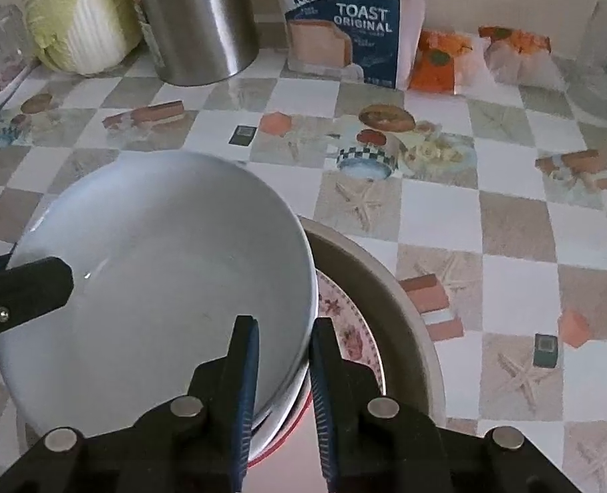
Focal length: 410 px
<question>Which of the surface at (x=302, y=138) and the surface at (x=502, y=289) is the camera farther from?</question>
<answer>The surface at (x=302, y=138)</answer>
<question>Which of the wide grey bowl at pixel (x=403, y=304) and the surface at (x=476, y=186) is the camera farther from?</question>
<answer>The surface at (x=476, y=186)</answer>
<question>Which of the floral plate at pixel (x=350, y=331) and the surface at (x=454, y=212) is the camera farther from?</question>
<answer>The surface at (x=454, y=212)</answer>
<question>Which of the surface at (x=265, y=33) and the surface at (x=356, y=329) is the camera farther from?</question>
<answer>The surface at (x=265, y=33)</answer>
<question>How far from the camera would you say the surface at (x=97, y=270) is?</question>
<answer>Around 16.1 centimetres</answer>
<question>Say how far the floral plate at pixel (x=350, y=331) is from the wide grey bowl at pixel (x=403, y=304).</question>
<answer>Around 3.1 centimetres</answer>
